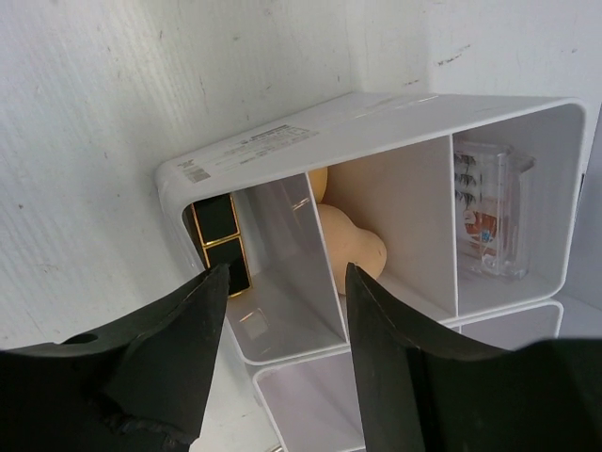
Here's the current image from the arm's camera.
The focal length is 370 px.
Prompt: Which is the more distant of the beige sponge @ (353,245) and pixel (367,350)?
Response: The beige sponge @ (353,245) is deeper.

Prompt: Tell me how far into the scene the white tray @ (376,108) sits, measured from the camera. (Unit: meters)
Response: I'd say 0.184 meters.

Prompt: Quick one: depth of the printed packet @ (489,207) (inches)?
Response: 6.7 inches from the camera.

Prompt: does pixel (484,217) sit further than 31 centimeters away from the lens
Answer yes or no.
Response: No.

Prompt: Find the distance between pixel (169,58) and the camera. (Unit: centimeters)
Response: Approximately 18.2 centimeters.

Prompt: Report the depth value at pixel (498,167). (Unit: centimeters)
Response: 15.8 centimeters from the camera.

